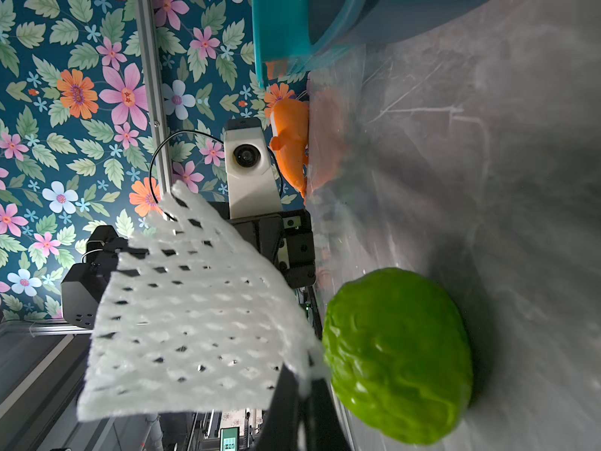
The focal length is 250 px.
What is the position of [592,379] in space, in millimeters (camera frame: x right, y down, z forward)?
(87, 43, 78)

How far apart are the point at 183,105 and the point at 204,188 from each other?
21.6 cm

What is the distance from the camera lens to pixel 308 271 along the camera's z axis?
25.7 centimetres

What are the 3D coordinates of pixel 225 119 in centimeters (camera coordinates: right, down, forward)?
(-20.6, -27.3, 68.1)

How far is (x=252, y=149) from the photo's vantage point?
0.670ft

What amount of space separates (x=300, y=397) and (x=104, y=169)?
827 millimetres

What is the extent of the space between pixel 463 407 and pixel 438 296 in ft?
0.14

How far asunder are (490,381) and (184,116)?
2.481 ft

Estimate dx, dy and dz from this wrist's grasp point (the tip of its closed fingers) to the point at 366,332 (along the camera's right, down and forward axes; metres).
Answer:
(0.031, -0.003, 0.021)

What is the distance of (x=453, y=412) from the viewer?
0.11 metres

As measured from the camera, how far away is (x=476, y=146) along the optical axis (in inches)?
4.67

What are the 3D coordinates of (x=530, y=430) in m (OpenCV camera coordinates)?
(0.085, 0.071, 0.097)

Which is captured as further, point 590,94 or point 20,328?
point 20,328

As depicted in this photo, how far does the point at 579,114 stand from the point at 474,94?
47 millimetres

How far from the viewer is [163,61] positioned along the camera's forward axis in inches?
24.11

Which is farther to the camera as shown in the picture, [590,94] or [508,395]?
[508,395]

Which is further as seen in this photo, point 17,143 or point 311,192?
point 17,143

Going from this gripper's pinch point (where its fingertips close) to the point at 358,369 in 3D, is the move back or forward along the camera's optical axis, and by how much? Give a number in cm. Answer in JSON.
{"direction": "forward", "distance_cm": 1.8}

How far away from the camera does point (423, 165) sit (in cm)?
15.8

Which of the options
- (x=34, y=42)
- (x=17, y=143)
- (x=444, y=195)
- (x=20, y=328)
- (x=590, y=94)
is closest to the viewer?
(x=590, y=94)

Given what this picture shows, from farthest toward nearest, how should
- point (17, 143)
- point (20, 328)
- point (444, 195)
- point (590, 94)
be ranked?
1. point (20, 328)
2. point (17, 143)
3. point (444, 195)
4. point (590, 94)

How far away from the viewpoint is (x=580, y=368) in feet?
0.27

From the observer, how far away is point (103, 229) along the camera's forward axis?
13.66 inches

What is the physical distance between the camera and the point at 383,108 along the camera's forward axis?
214 mm

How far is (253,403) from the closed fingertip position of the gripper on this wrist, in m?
0.02

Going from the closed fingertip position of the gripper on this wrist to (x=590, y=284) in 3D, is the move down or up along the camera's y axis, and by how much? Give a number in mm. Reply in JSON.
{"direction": "up", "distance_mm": 32}

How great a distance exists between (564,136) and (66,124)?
2.950 feet
